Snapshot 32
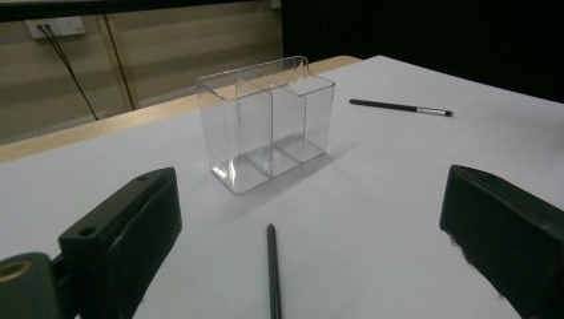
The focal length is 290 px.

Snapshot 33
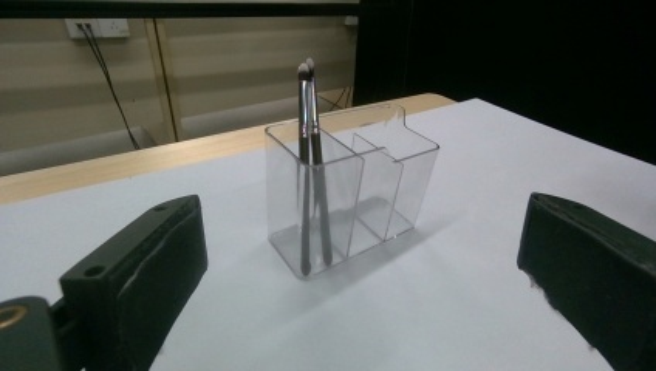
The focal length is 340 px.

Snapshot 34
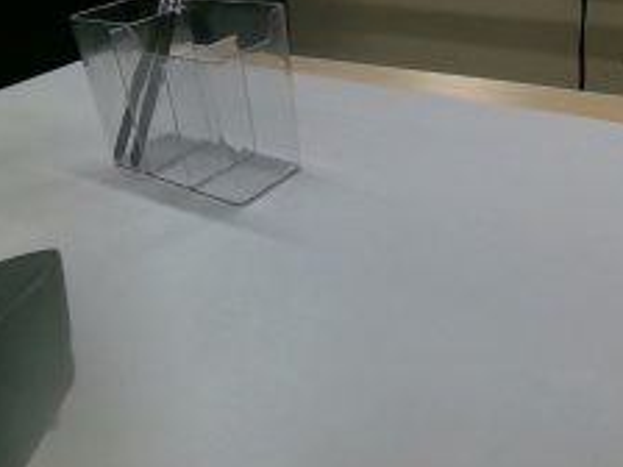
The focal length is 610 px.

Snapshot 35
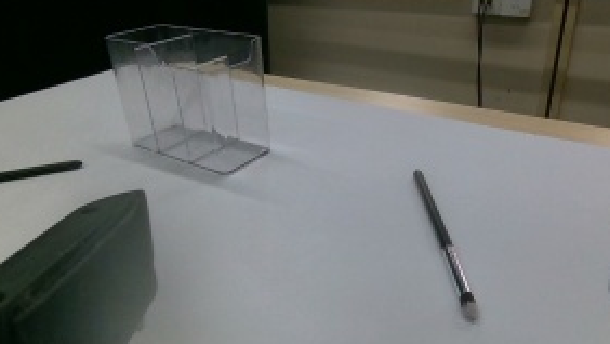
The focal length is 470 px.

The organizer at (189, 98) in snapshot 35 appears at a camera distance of 37.0 cm.
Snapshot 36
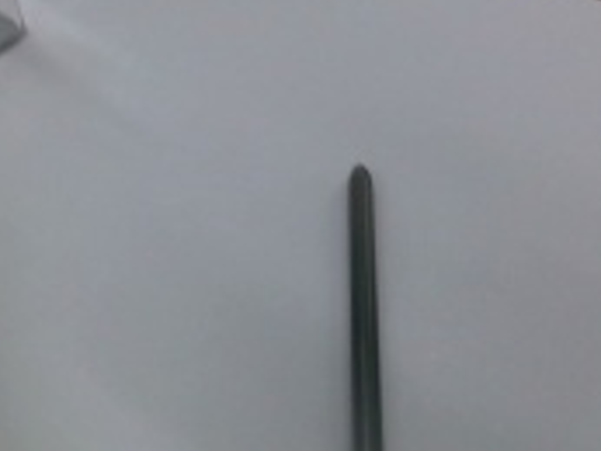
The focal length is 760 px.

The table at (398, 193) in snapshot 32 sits 28.8 cm from the camera.
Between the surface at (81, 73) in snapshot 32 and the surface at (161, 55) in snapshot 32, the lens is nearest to the surface at (81, 73) in snapshot 32.
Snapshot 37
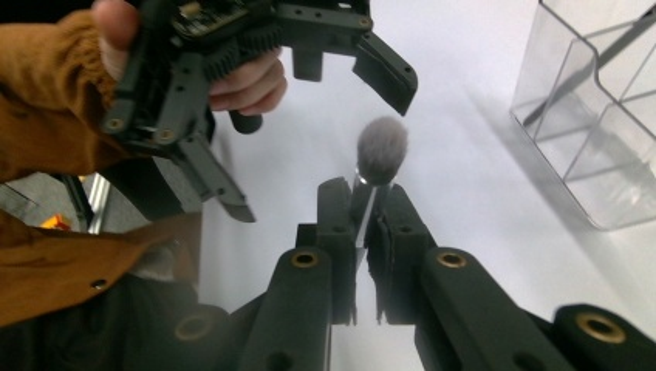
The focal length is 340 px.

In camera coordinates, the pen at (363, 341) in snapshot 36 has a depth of 19.7 cm.
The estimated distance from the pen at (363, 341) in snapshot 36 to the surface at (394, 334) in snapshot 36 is 1.1 cm.
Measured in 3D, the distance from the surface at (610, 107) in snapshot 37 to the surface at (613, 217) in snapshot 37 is 7.4 cm.
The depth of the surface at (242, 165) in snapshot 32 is 26.4 cm.
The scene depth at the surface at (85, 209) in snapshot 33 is 29.4 cm.
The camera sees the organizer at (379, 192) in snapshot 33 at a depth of 24.7 cm.
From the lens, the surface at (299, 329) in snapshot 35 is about 23.2 cm away.
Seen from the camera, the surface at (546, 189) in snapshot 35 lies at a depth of 32.9 cm.
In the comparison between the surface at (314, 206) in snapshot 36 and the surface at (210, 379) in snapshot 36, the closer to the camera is the surface at (210, 379) in snapshot 36.
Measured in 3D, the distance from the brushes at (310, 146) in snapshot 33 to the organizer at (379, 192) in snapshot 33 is 6.2 cm.
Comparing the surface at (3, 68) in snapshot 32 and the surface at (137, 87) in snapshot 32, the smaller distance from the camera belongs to the surface at (3, 68) in snapshot 32.
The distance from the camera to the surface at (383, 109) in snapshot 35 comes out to 49.8 cm.
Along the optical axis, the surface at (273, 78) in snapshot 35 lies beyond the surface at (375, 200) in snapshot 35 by 36.1 cm.
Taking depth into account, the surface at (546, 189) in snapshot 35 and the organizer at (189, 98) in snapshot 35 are 27.6 cm apart.
